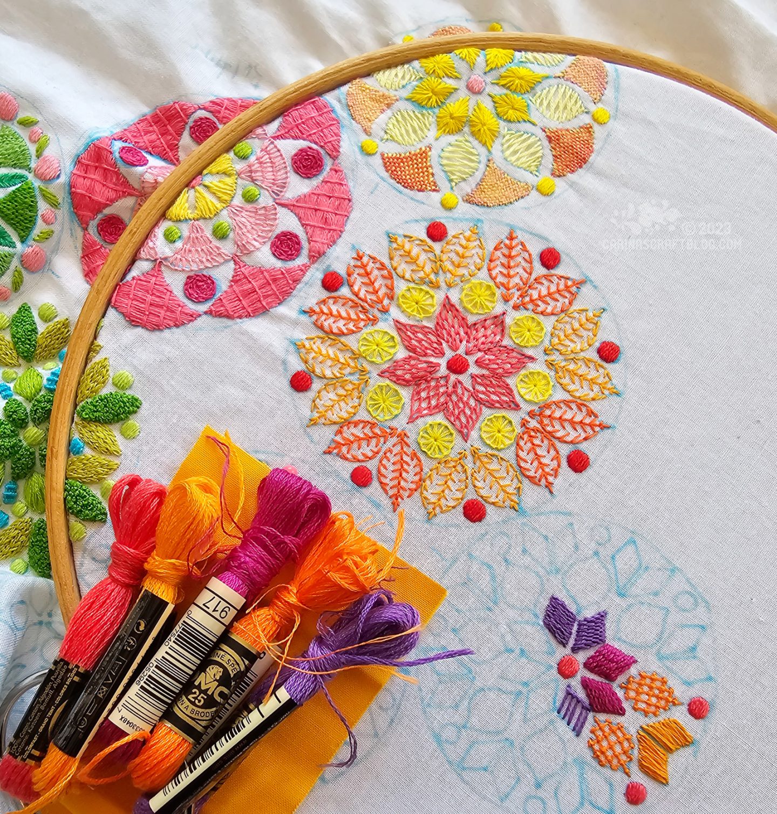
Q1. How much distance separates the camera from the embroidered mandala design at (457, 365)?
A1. 33.6 cm.

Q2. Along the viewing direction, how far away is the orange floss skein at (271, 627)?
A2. 30.8 cm.

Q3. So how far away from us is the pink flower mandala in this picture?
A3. 34.2 cm.

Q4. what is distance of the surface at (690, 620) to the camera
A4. 32.3 cm.

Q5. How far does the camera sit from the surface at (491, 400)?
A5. 33.5 cm.

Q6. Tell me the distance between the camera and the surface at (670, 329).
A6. 33.8 cm.

